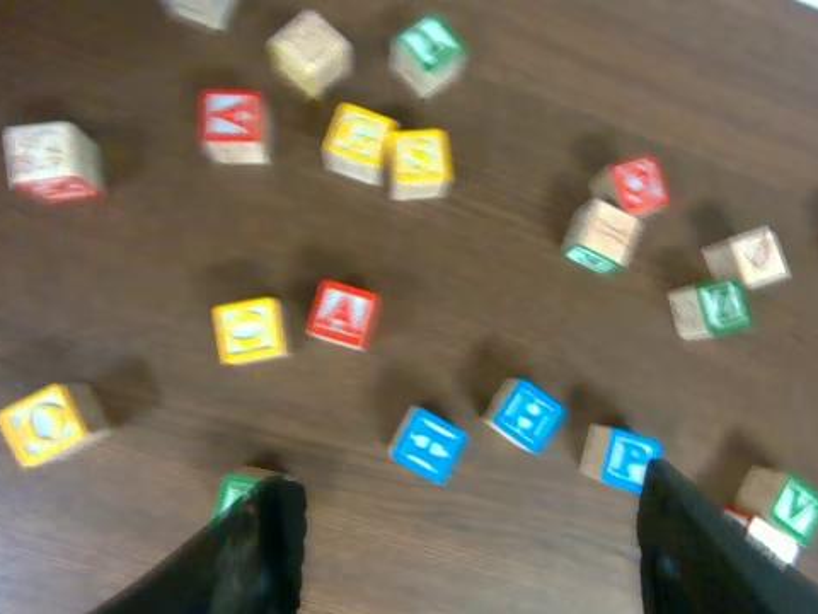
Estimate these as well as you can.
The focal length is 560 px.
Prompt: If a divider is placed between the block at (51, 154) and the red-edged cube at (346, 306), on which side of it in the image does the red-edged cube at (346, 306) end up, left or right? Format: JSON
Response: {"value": "right"}

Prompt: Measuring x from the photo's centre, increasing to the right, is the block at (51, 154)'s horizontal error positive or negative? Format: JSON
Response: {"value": "negative"}

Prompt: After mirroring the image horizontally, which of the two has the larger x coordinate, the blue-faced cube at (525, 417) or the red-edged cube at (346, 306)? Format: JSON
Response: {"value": "the red-edged cube"}

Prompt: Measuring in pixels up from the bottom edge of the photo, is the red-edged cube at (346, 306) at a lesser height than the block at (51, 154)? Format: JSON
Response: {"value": "yes"}

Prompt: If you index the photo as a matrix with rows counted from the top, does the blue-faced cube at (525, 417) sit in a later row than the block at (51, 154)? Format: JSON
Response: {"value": "yes"}

